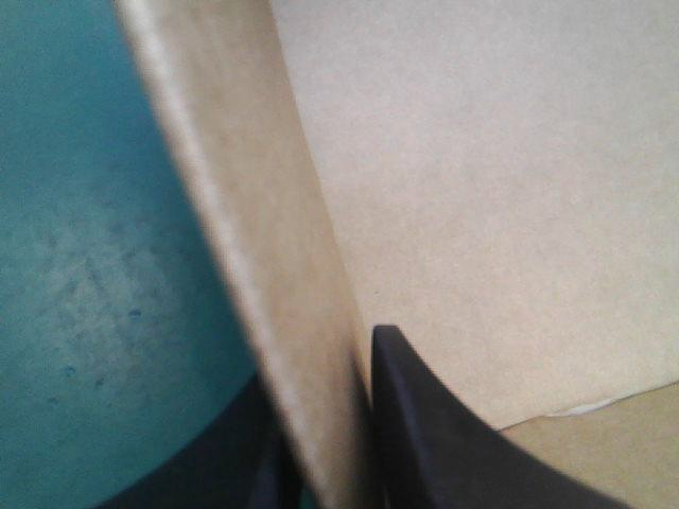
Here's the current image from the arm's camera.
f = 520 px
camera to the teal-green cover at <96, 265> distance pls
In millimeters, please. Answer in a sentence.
I'd estimate 171 mm.
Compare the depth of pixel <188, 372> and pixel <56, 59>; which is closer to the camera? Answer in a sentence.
I'd say pixel <56, 59>.
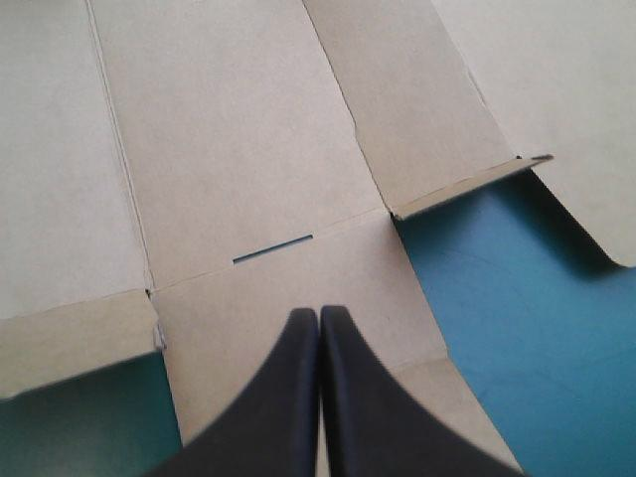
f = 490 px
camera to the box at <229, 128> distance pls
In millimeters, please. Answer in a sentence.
I'd estimate 378 mm.
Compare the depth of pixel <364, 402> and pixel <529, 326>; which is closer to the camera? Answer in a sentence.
I'd say pixel <364, 402>.
